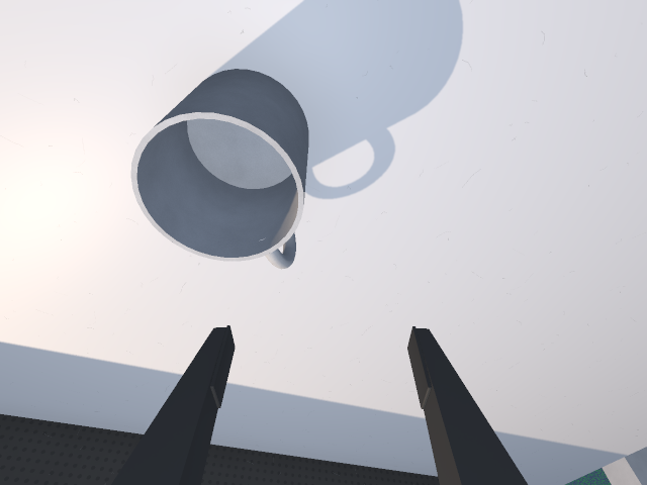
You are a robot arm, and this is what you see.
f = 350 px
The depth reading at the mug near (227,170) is 0.27 m.
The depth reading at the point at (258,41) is 0.22 m.
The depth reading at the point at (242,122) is 0.16 m.
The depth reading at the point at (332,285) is 0.36 m.
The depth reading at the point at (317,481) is 0.60 m.
